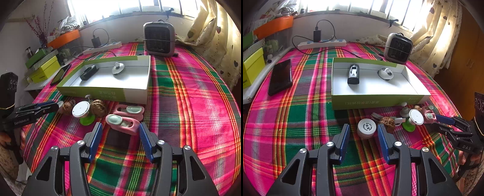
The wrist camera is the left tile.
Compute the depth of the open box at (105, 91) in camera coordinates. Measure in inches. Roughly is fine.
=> 7 in
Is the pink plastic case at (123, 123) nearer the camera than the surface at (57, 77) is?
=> Yep
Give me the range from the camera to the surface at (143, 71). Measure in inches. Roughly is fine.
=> 9 in
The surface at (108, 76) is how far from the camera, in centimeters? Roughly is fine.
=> 25 cm
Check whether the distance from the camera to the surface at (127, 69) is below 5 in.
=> Nope
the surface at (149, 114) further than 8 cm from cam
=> Yep
